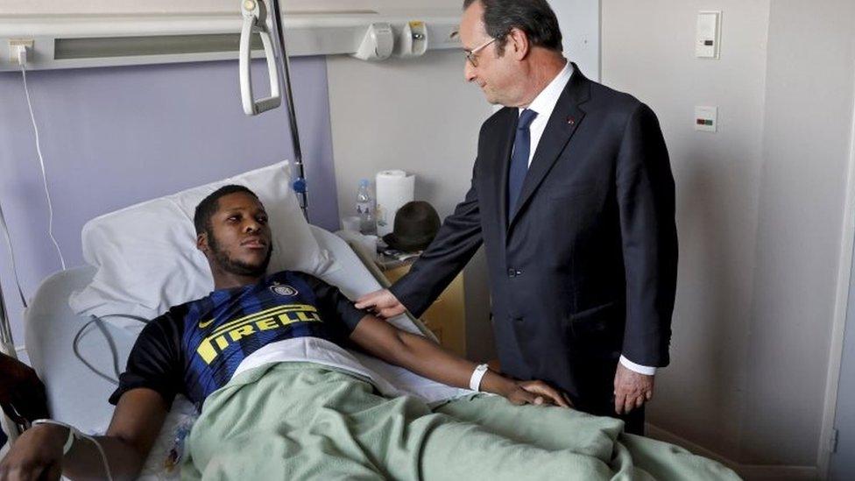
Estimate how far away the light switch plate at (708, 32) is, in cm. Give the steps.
Edges: (708, 11), (706, 58)
Actual span ≈ 13.6 cm
Span in pixels = sqrt((708 - 706)^2 + (58 - 11)^2) = 47 px
Focal length ≈ 810 px
Distance from the camera = focal length * actual span / span in pixels = 810 * 13.6 / 47 = 234.4 cm
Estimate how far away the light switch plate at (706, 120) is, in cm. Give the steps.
Edges: (706, 105), (706, 130)
Actual span ≈ 7.4 cm
Span in pixels = 130 - 105 = 25 px
Distance from the camera = focal length * actual span / span in pixels = 810 * 7.4 / 25 = 239.8 cm
